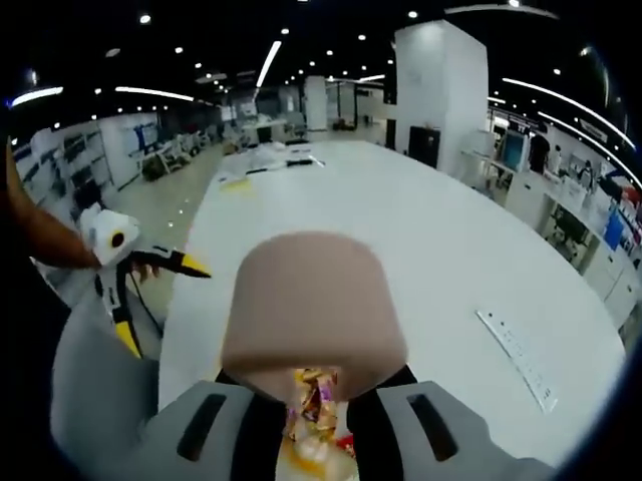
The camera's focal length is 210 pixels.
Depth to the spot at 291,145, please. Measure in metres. The spot at 291,145 appears at a camera distance of 1.569 m.
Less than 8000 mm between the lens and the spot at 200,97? yes
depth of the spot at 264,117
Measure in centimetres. Measured from the camera, the spot at 264,117 is 493.0 cm away.
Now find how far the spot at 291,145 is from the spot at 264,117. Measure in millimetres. The vector from the spot at 264,117 to the spot at 291,145 has a length of 4431 mm.
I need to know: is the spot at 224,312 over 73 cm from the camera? no
